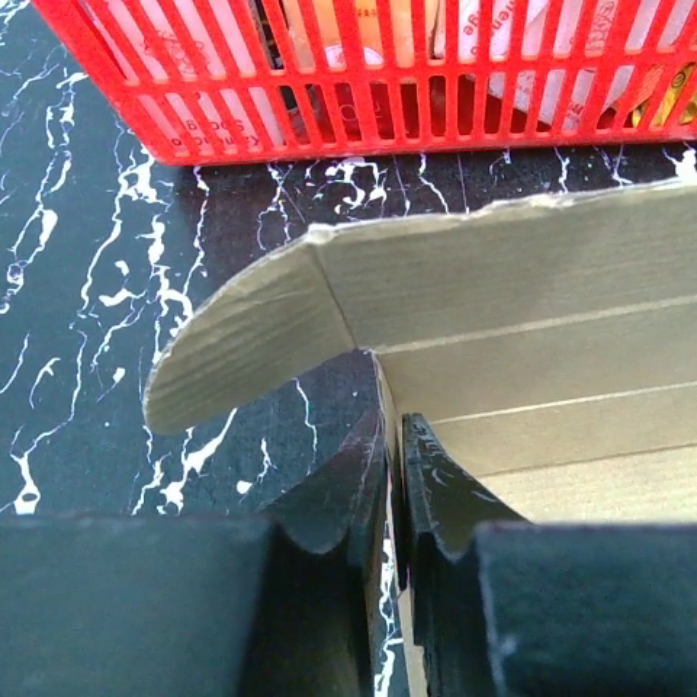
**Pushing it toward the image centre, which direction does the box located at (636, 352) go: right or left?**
left

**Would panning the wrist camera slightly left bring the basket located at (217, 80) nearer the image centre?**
yes

